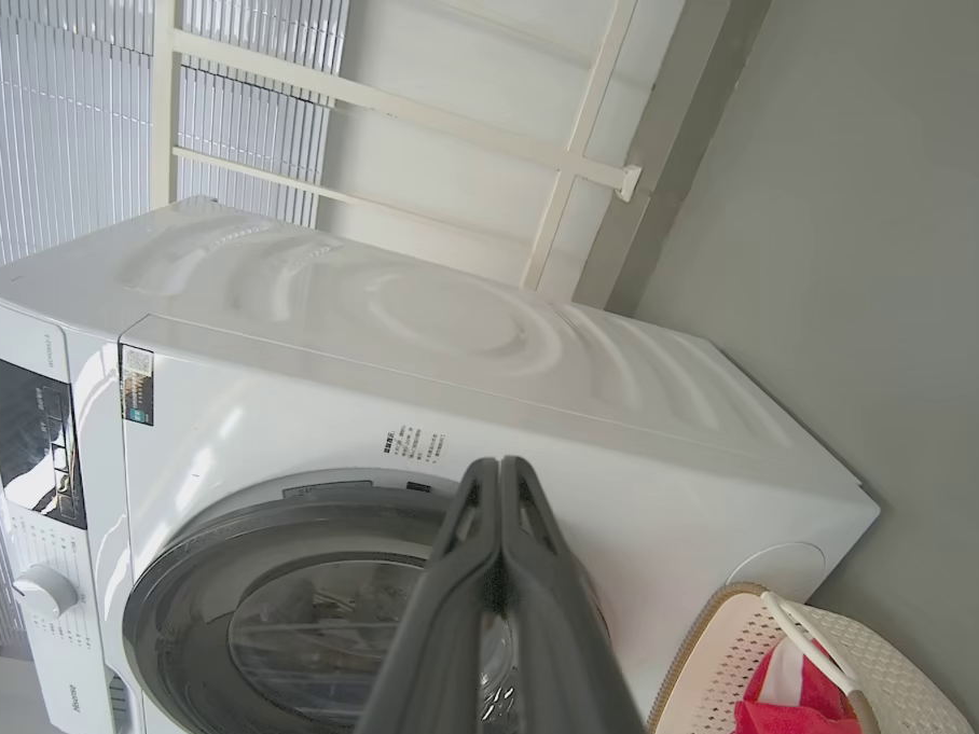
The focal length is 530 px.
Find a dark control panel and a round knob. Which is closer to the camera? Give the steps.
Dark control panel: pixel (25, 431), depth ≈ 41.9 cm
Round knob: pixel (43, 592), depth ≈ 48.6 cm
Comparison: 41.9 < 48.6
Closer: dark control panel
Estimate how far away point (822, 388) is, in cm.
63.4
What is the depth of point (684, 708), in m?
0.574
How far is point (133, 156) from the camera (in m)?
1.231
